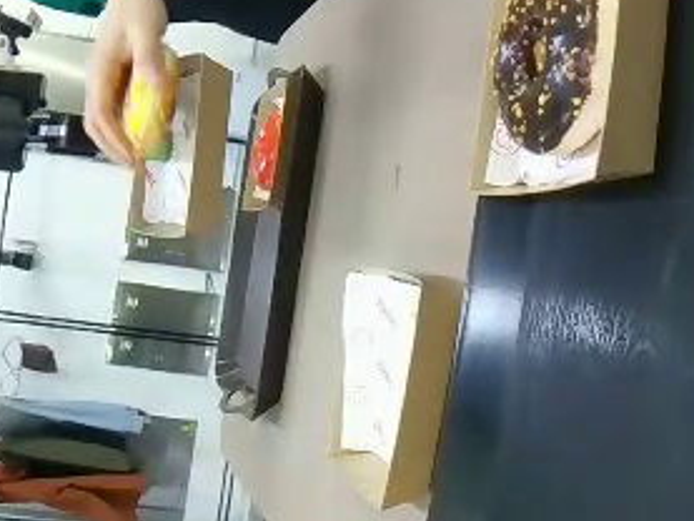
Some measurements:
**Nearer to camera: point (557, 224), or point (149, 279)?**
Point (557, 224)

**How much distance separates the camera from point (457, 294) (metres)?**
0.546m

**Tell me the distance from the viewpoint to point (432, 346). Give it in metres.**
0.537m

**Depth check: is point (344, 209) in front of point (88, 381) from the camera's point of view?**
Yes

